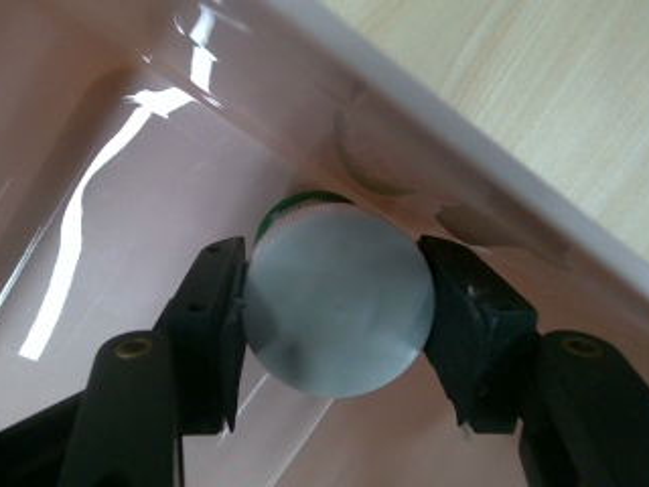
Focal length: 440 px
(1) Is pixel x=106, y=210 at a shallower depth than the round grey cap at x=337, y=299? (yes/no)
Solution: no
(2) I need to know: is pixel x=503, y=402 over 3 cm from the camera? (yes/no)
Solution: yes
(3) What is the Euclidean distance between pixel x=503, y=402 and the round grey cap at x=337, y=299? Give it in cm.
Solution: 3.5 cm
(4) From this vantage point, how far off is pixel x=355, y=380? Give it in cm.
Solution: 9.3 cm
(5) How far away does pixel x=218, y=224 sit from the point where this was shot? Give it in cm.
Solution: 16.4 cm
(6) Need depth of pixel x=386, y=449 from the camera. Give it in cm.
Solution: 20.1 cm
